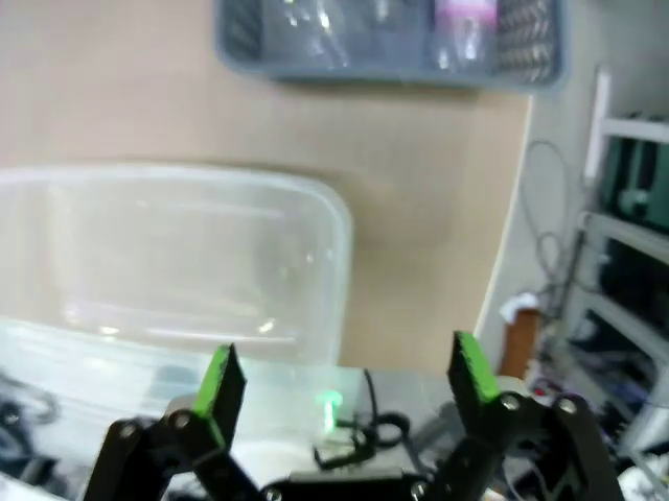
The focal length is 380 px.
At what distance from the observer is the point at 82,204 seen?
0.320m

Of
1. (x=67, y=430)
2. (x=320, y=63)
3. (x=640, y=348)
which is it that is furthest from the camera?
(x=640, y=348)

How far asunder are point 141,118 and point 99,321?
225 mm

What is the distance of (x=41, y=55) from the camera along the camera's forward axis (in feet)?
0.866

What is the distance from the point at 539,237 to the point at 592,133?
1.578 feet

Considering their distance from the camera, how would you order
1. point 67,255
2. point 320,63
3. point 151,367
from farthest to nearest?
point 151,367
point 67,255
point 320,63

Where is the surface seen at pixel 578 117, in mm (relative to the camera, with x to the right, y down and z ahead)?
(928, -538, 1167)

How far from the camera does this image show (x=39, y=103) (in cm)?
28.1

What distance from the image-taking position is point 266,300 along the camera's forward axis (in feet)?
1.200

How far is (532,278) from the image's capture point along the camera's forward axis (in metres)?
1.374

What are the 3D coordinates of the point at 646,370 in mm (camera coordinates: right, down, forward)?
(1040, 373, 919)

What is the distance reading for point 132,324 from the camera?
365 mm

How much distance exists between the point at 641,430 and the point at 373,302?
1182 mm

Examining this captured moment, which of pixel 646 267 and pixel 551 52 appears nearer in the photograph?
pixel 551 52

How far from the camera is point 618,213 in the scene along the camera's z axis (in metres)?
1.166

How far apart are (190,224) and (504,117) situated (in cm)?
31.4

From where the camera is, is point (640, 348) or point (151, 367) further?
point (640, 348)

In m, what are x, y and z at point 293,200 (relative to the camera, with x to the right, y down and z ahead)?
(-0.037, -0.052, 0.336)

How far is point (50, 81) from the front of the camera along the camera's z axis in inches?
10.85

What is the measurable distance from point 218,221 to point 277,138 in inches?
3.66

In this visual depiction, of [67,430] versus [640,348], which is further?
[640,348]

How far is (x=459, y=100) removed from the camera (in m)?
0.315

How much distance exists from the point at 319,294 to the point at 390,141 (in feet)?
0.523
